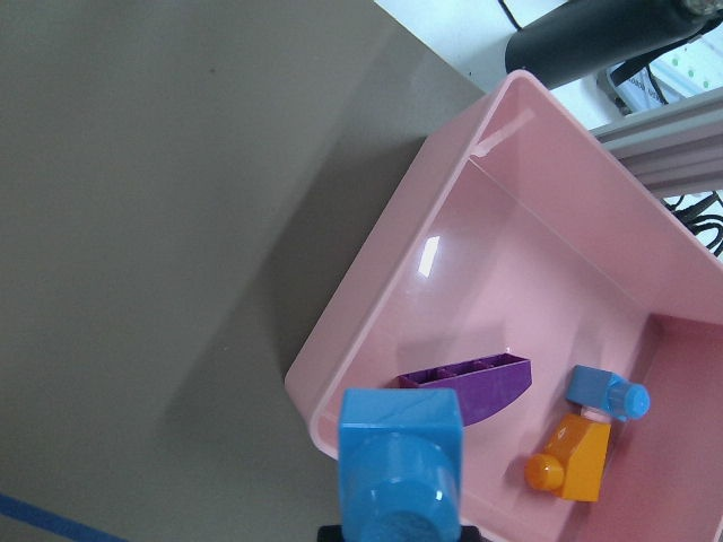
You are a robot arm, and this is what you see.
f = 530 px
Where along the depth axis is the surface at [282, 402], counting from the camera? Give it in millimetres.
359 mm

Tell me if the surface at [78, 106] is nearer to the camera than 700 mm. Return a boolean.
true

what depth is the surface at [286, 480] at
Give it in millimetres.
359 mm

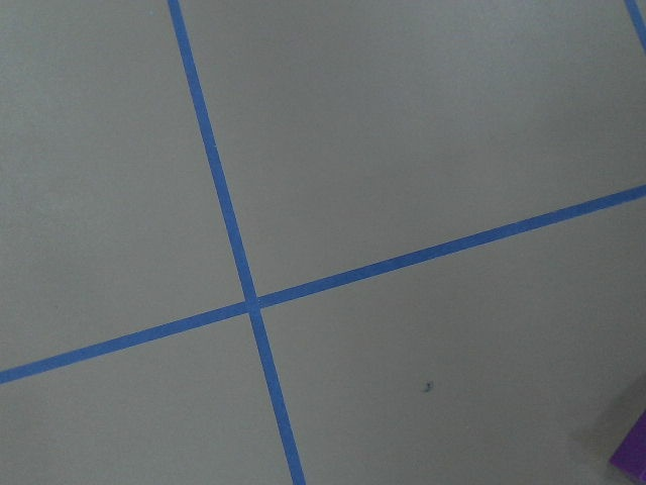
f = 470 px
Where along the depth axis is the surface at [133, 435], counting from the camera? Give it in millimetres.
378 mm

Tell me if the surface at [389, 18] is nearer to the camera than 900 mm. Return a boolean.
true

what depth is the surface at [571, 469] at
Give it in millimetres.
375 mm

